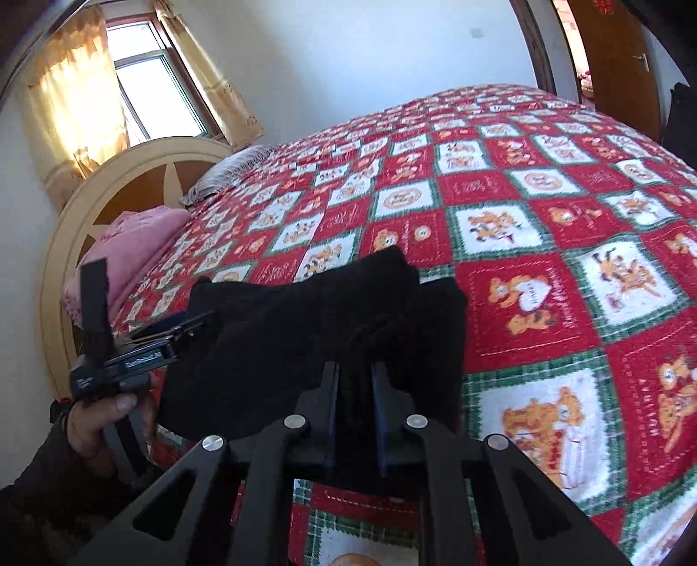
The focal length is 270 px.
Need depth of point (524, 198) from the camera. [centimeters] 23.9 centimeters
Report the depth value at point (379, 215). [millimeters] 324 millimeters
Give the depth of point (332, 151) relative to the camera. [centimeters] 70.2 centimeters
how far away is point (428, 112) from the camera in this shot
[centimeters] 72.0 centimeters
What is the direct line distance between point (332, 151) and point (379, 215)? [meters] 0.509 meters
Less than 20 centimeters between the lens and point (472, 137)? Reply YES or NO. NO
